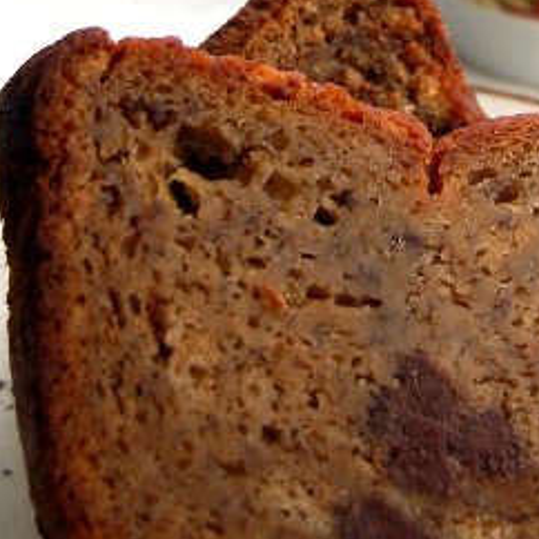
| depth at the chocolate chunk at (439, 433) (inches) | 16.6 |
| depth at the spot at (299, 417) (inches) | 16.6 |
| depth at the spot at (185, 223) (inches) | 16.8 |
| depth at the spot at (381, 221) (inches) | 17.0 |
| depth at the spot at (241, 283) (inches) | 16.8 |
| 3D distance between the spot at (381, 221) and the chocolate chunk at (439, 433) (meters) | 0.032 |
